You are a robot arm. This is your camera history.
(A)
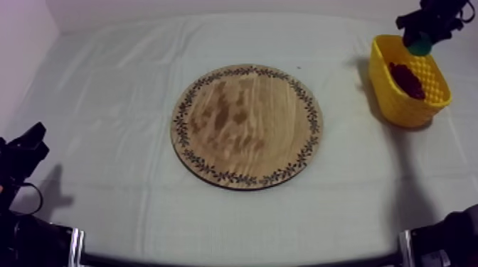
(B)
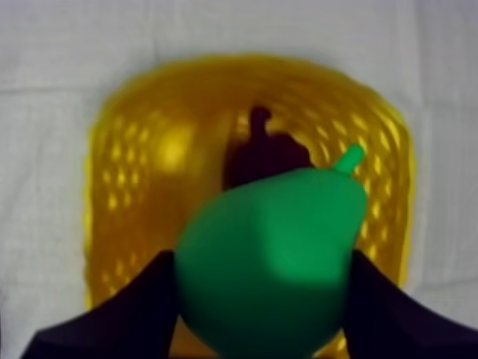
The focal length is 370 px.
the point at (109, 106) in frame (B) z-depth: 18cm
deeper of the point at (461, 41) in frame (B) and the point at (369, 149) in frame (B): the point at (461, 41) in frame (B)
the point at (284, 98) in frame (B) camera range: 25cm
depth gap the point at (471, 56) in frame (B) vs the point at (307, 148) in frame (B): 4cm
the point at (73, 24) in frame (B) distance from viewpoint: 27cm
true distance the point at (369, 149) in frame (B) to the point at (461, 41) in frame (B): 20cm
